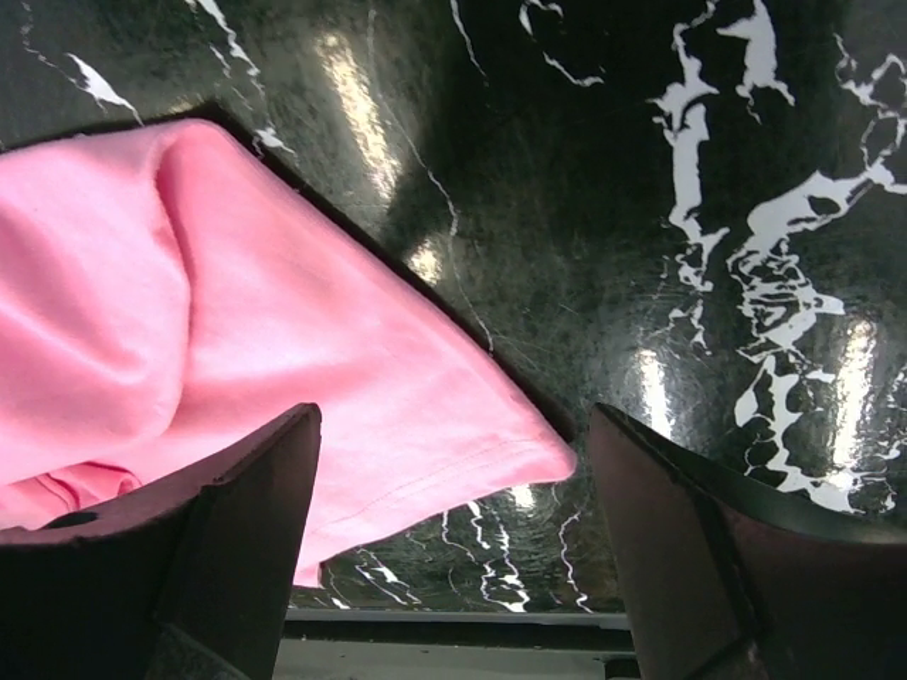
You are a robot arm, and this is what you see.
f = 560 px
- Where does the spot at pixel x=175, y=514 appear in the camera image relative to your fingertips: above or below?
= Below.
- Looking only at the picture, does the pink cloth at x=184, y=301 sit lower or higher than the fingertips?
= Higher.
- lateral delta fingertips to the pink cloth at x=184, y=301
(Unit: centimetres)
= 8.3 to the left
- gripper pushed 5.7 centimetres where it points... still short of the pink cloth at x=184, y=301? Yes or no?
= No.
